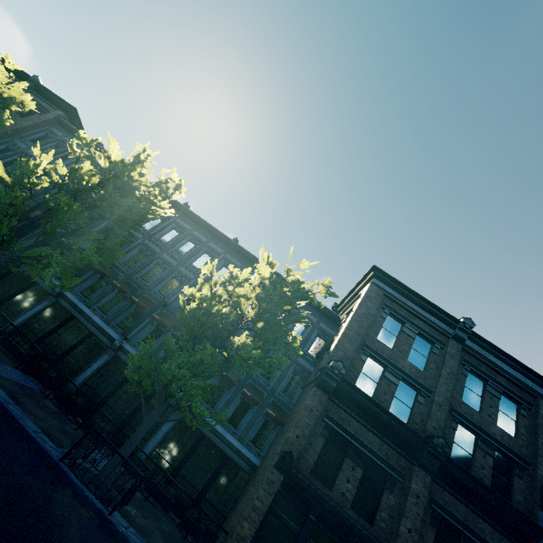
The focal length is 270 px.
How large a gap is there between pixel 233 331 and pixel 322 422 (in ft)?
18.0

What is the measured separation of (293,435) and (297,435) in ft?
0.44

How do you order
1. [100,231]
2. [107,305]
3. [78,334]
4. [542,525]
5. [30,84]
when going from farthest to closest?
[30,84]
[100,231]
[107,305]
[78,334]
[542,525]

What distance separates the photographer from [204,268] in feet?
37.2

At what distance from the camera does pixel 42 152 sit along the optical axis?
72.8ft

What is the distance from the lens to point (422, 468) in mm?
11133

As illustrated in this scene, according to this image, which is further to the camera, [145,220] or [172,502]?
[145,220]

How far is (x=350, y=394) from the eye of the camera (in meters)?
12.0

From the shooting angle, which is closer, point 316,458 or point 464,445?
point 316,458

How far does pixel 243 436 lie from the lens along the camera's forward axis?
1402 cm

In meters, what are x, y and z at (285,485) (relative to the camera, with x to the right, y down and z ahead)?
(0.52, 7.90, 10.02)

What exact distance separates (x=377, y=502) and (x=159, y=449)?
9864 mm

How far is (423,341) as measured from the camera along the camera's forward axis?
14883 millimetres

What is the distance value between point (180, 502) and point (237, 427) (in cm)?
384

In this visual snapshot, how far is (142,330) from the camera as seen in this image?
1609 centimetres

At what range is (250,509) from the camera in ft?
30.4

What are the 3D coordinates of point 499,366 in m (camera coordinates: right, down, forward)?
(12.30, 5.16, 14.66)

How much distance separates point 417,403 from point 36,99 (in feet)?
126

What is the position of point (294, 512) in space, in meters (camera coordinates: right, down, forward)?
(0.83, 8.61, 9.69)

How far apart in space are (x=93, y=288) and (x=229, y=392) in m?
10.6

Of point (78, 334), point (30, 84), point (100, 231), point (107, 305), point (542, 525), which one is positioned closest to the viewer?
point (542, 525)

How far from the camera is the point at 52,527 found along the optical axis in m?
5.13
